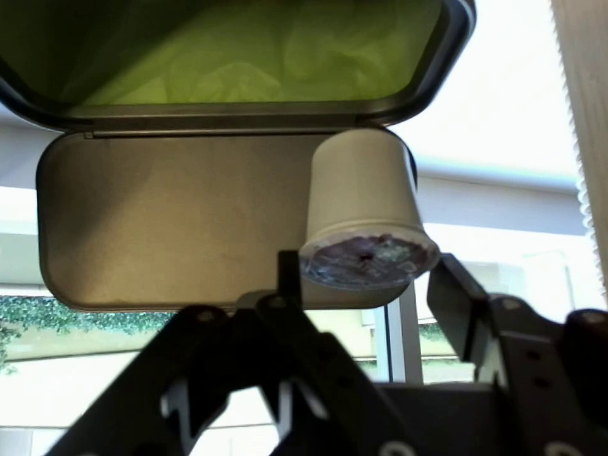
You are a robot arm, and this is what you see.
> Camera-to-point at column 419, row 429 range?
86 mm.
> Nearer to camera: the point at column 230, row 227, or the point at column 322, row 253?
The point at column 322, row 253.
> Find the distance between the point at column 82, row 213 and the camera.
276 mm.
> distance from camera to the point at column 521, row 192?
1122 mm.
